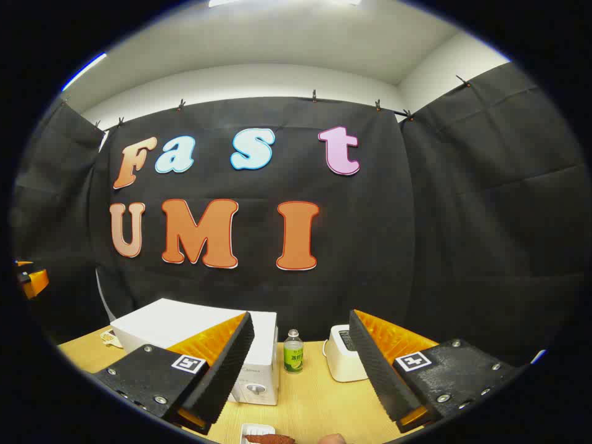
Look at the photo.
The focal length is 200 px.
please estimate depth for the surface at (302, 219)
~808 mm
Can you see whether the surface at (348, 119) or the surface at (280, 290) is farther from the camera?
the surface at (348, 119)
camera to the surface at (308, 365) distance pls
~508 mm
So how far away from us is the surface at (459, 159) in this picture?
~617 mm
Could you estimate how far the surface at (298, 159) is from the camera?
~835 mm
